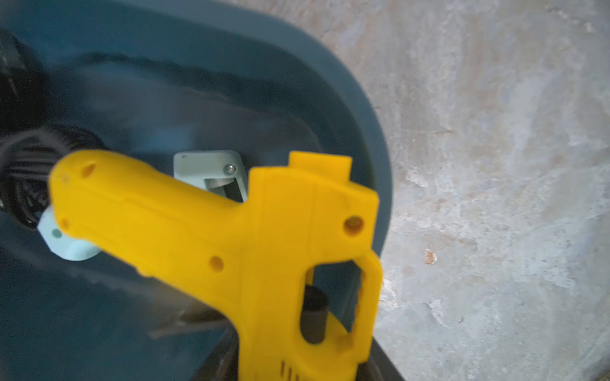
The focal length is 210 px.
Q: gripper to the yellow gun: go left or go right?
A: left
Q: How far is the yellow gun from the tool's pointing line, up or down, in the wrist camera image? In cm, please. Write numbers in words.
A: up five centimetres
